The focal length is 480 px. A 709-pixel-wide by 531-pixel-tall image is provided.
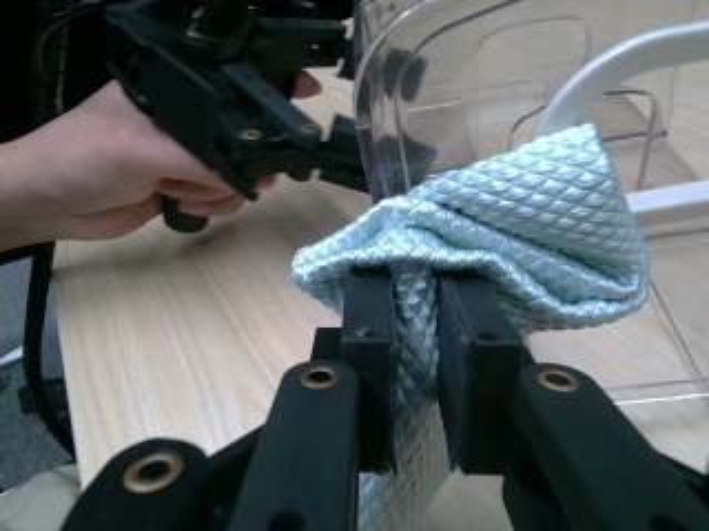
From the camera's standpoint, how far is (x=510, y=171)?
0.090 m

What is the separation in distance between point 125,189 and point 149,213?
0.041 meters

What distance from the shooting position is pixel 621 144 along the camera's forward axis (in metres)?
0.274

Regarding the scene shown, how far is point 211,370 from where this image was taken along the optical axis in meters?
0.219

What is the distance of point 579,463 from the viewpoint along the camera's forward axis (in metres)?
0.050

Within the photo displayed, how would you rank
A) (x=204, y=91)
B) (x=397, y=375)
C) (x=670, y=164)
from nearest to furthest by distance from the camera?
(x=397, y=375) < (x=204, y=91) < (x=670, y=164)

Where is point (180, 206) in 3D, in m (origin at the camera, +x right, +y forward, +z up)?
(-0.086, 0.239, 0.029)

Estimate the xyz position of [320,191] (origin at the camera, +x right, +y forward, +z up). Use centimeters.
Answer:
(-2.1, 30.0, 4.6)

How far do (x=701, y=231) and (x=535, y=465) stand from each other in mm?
212

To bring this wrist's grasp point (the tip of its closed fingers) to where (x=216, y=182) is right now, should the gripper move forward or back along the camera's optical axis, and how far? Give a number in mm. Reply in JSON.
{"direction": "forward", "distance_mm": 87}

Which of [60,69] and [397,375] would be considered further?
[60,69]

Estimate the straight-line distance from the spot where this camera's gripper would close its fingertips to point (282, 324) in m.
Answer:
0.128

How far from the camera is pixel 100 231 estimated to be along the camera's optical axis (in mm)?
235

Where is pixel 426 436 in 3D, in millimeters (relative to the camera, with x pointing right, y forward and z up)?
(13, 89, -32)

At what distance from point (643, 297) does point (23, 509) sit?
1.057 feet

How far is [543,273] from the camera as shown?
0.094m

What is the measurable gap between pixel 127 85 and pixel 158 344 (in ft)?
0.397

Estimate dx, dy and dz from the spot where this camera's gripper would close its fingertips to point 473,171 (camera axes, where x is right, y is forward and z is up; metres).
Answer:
(0.012, -0.021, 0.024)

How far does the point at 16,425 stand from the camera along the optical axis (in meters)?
1.043

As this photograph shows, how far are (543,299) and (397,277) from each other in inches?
1.14

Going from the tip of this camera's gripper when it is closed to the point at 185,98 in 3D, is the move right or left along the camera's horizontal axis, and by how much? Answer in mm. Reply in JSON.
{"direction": "left", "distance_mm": 70}

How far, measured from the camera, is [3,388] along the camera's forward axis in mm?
1127

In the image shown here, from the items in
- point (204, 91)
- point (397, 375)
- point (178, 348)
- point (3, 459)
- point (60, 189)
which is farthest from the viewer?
point (3, 459)

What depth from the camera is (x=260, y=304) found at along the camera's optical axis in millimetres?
242

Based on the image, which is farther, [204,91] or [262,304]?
[262,304]

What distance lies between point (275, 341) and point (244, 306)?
0.102 feet

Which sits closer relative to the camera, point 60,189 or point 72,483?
point 60,189
